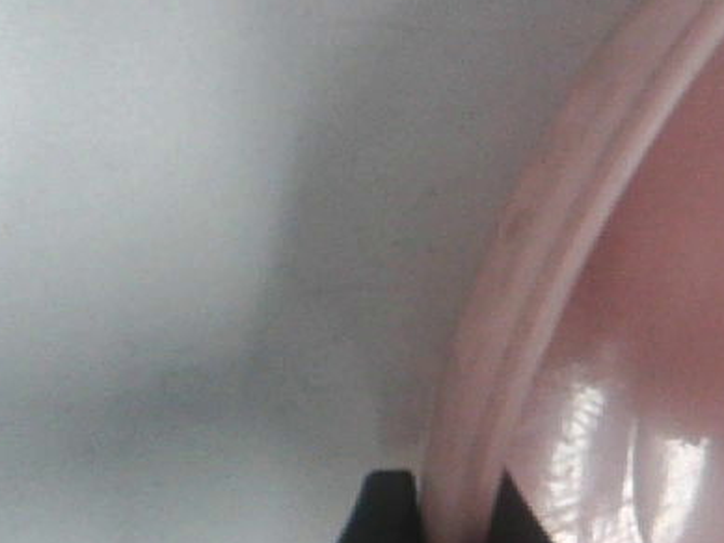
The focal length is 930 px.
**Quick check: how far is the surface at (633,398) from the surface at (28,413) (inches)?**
It comes to 3.2 inches.

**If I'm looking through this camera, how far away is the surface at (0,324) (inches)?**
It's 4.7 inches away.

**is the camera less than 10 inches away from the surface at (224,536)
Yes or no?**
Yes

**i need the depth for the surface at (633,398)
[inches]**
It's roughly 4.9 inches from the lens.

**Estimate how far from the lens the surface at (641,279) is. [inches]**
The surface at (641,279) sits about 4.8 inches away.

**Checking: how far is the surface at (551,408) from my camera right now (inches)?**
About 4.7 inches.

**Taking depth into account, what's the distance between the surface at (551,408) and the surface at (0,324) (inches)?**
About 2.8 inches, straight-line.

